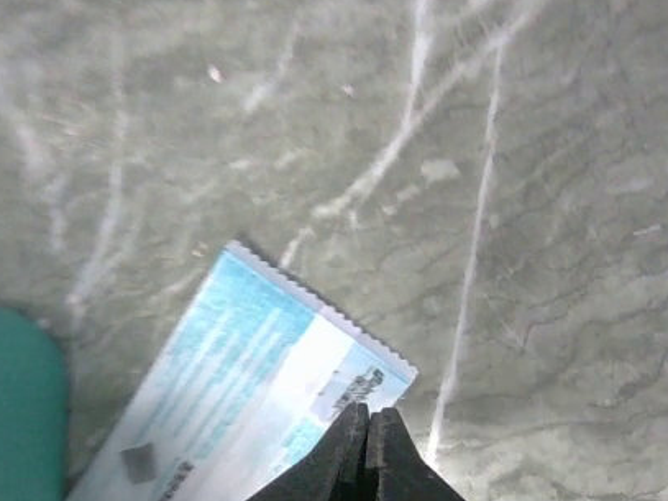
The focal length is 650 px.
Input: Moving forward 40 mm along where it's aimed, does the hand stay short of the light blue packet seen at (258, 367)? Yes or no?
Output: no
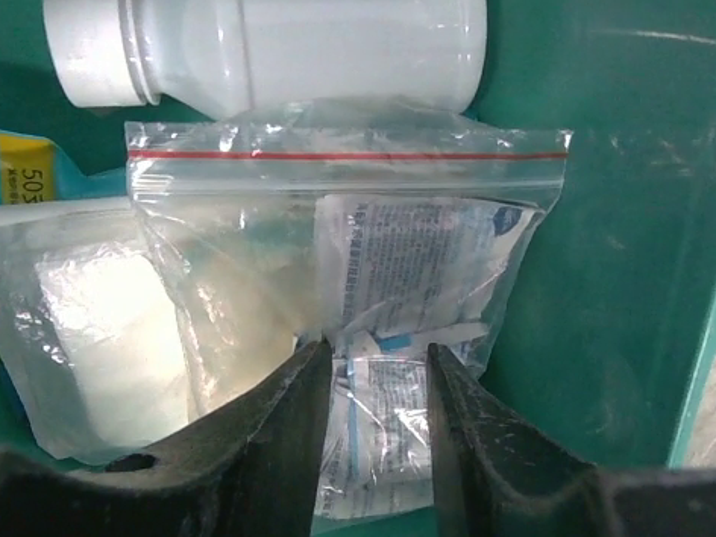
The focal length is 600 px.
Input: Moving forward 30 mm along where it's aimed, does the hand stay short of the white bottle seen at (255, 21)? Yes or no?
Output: yes
